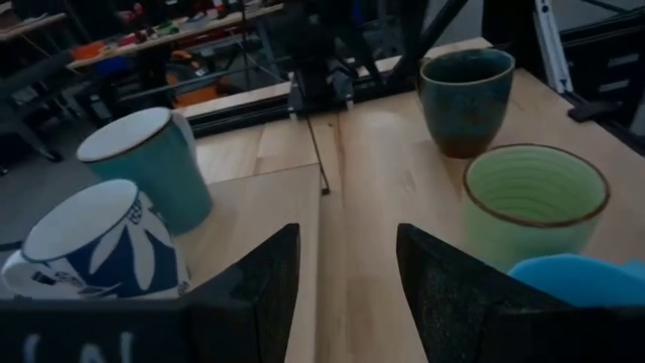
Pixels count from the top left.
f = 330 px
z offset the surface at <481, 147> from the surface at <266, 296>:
14 inches
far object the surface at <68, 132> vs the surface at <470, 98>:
The surface at <68, 132>
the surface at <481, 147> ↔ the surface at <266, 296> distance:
16 inches
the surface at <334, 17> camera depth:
11 inches
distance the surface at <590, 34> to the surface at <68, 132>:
173 inches
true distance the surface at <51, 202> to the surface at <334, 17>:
119 inches
